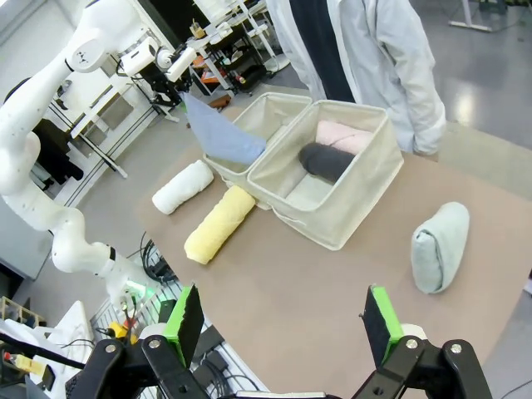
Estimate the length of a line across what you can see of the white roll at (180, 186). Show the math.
Physical span ≈ 8.1 cm
Endpoints: (174, 177), (189, 197)
Span in the image = √((189 - 174)² + (197 - 177)²) = 25 px
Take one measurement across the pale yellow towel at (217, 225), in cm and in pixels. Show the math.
Physical span ≈ 7.5 cm
Endpoints: (206, 216), (229, 235)
Span in the image = √((229 - 206)² + (235 - 216)²) = 30 px
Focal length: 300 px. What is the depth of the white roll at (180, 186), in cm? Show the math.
Depth = focal length · physical span / span in the image = 300 · 8.1 / 25 = 97.2 cm
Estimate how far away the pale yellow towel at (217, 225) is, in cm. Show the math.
Depth = focal length · physical span / span in the image = 300 · 7.5 / 30 = 75.0 cm
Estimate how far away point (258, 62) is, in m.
3.194
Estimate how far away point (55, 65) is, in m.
0.518
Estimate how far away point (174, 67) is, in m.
0.533
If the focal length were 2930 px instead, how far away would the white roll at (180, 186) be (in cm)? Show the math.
Depth = focal length · physical span / span in the image = 2930 · 8.1 / 25 = 949.3 cm
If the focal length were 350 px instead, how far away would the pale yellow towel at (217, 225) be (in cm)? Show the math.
Depth = focal length · physical span / span in the image = 350 · 7.5 / 30 = 87.5 cm
